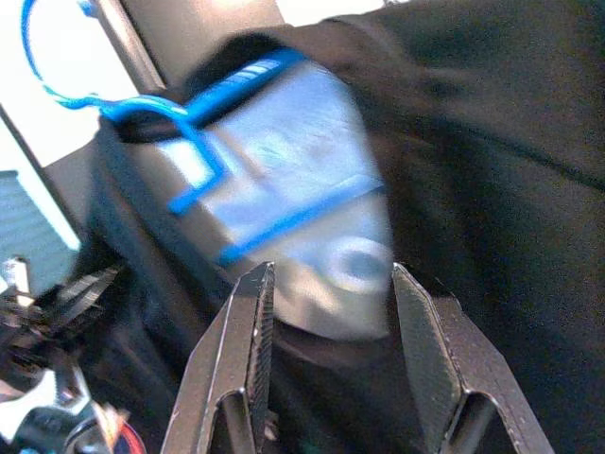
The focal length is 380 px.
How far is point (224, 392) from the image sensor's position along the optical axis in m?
0.066

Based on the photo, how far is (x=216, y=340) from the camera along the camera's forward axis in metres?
0.076

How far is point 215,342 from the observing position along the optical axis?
0.076 m

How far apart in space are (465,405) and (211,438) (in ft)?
0.146

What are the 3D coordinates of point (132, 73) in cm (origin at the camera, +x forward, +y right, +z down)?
(96.0, -43.0, -37.5)

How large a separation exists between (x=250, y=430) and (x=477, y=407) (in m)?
0.040

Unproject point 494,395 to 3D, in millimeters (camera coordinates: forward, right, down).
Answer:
(65, 33, 30)

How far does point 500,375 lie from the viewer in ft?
0.221

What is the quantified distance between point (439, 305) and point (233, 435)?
0.049 m

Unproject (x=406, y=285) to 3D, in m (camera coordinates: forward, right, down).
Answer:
(0.093, 0.025, 0.015)

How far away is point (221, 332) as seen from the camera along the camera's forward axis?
3.07 inches

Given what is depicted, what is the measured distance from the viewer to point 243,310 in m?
0.083

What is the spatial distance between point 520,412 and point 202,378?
0.179 feet

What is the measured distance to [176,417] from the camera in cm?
6.4

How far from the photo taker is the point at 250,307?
0.275 feet

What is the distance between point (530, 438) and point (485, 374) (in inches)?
0.46

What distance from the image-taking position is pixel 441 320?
80mm
